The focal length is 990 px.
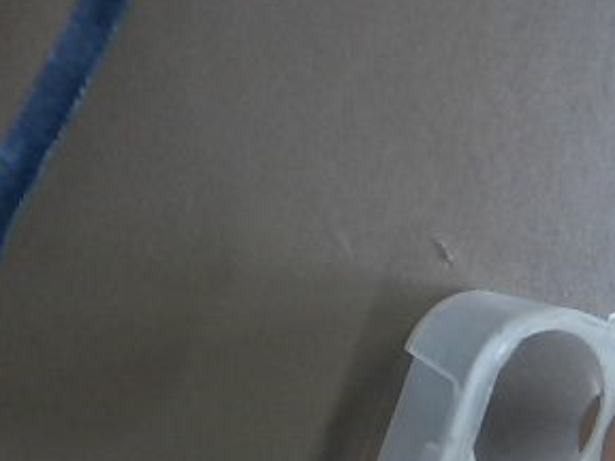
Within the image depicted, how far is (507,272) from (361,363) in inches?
1.99

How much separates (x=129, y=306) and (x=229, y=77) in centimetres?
5.6

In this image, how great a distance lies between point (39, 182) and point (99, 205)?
13mm

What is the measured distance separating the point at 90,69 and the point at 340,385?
99mm

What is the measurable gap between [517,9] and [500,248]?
0.065 meters

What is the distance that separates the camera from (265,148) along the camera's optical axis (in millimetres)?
235

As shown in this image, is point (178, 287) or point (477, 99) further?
point (477, 99)

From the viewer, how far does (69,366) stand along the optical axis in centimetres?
22.1

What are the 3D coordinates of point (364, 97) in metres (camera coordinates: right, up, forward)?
(0.014, 0.033, 0.245)

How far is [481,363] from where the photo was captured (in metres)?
0.234

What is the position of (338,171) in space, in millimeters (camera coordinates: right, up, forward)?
(8, 14, 245)

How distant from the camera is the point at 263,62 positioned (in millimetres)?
232

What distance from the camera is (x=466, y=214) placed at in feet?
0.865

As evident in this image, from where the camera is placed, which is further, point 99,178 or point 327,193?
point 327,193

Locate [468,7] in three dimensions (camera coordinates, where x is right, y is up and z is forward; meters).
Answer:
(0.042, 0.058, 0.256)

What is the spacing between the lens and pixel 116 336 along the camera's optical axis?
22.5 cm

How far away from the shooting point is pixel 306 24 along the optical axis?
23.6cm

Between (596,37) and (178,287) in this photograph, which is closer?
(178,287)

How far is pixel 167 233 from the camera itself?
0.227m

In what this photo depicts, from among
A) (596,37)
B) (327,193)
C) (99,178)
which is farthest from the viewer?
(596,37)

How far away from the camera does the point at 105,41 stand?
0.707 ft

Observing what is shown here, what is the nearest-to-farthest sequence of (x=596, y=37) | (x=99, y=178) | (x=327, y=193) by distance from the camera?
(x=99, y=178), (x=327, y=193), (x=596, y=37)

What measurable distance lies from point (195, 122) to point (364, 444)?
0.095 meters
